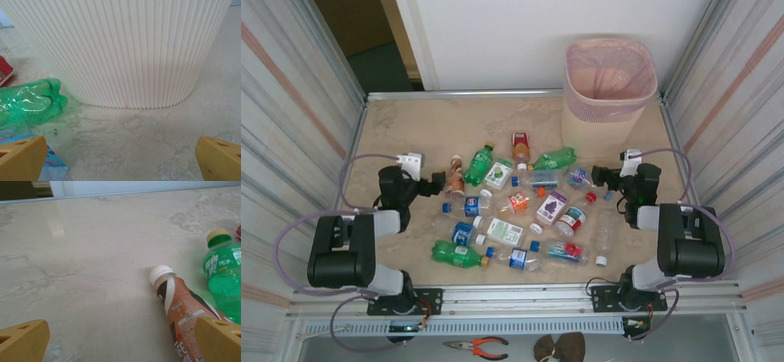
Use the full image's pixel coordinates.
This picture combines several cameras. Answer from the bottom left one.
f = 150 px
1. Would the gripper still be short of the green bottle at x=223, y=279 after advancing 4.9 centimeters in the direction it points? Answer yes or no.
yes
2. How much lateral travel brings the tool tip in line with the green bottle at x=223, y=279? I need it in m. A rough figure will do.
0.12 meters to the right
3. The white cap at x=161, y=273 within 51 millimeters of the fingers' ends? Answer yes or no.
no
